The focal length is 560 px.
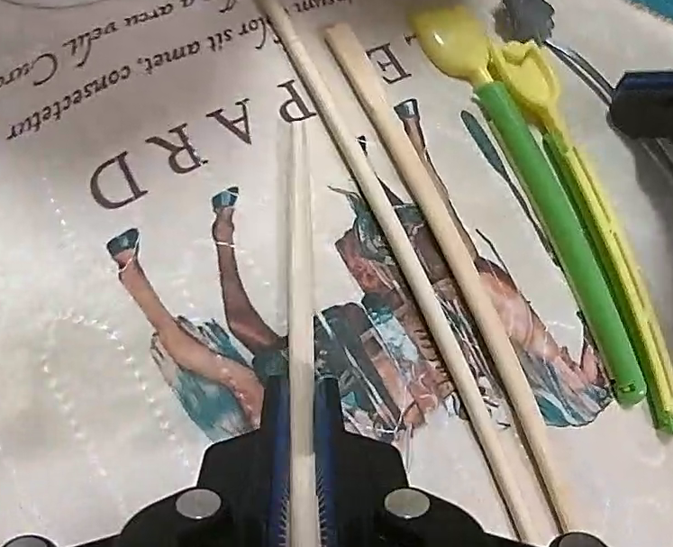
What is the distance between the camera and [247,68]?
14.4cm

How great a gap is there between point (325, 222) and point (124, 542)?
0.092 meters

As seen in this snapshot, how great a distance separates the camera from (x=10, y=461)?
108mm

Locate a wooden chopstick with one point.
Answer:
(298,232)

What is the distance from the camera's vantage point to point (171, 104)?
5.30 inches

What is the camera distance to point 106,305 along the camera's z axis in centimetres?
12.2

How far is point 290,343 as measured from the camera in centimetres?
13.1

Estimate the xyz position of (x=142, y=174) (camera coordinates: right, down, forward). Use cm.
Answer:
(-4.8, -2.4, 13.0)

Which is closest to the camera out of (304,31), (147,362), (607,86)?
(147,362)

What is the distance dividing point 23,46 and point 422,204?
11.9 cm

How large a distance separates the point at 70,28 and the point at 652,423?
0.214 m

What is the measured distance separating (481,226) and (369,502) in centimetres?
9.2

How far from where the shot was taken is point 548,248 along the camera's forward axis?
0.517 feet

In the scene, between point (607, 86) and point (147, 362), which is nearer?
point (147, 362)

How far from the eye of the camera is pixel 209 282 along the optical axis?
129 millimetres

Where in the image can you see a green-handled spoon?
[557,213]

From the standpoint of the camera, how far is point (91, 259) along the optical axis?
0.123m

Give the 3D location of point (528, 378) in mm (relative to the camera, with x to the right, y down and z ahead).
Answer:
(54, 29, 146)

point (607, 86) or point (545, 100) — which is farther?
point (607, 86)
